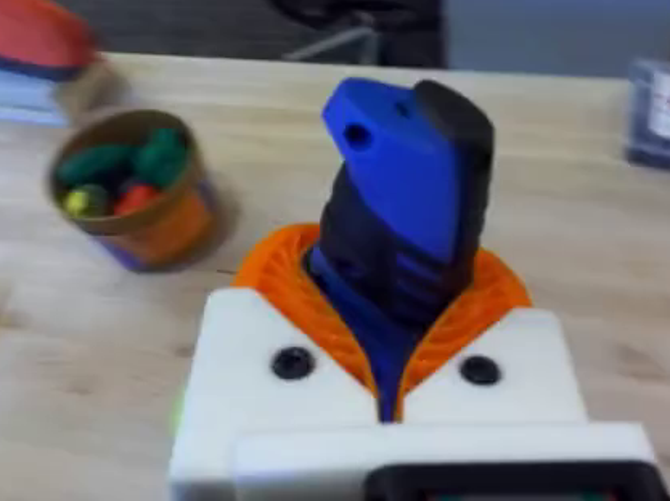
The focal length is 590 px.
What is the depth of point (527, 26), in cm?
158.9
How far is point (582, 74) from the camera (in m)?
1.65
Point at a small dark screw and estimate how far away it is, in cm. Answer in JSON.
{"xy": [294, 358], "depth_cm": 13.7}
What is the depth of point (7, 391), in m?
0.51
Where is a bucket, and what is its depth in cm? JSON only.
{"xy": [151, 236], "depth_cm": 52.6}
